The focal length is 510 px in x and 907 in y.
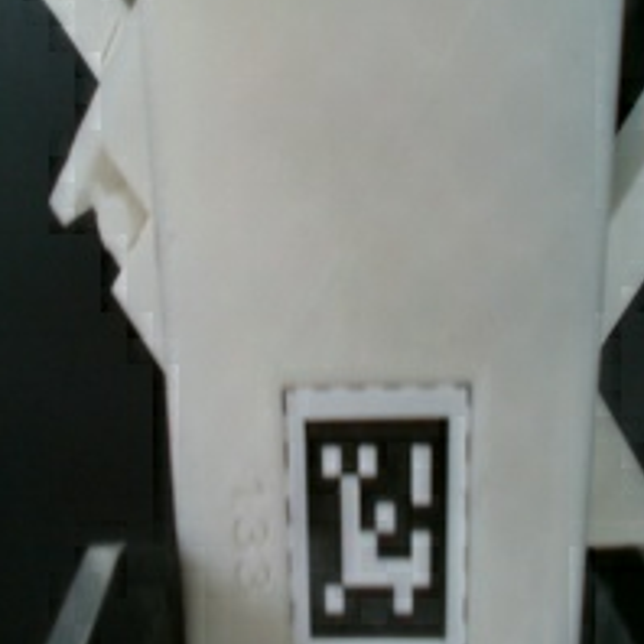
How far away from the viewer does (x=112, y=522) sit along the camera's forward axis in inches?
10.43

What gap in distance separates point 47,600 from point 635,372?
11.63 inches

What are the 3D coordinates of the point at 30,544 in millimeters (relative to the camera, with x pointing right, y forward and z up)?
(-148, 268, -64)

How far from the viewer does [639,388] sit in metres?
0.23

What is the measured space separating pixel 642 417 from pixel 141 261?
226 millimetres

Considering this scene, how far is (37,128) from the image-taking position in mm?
233

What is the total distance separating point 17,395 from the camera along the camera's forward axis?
25.6cm

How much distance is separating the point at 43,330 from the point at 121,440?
0.05 meters

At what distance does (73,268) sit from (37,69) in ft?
0.17

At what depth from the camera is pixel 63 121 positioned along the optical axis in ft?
0.76

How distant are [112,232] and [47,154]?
15.9cm

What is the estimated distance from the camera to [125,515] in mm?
264

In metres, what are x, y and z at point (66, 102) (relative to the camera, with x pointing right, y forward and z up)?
(-0.111, 0.228, 0.054)

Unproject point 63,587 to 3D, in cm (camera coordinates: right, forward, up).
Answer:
(-13.2, 27.1, -7.6)

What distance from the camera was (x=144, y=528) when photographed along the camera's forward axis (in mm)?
265

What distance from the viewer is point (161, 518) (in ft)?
0.86

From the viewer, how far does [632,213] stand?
0.19 metres
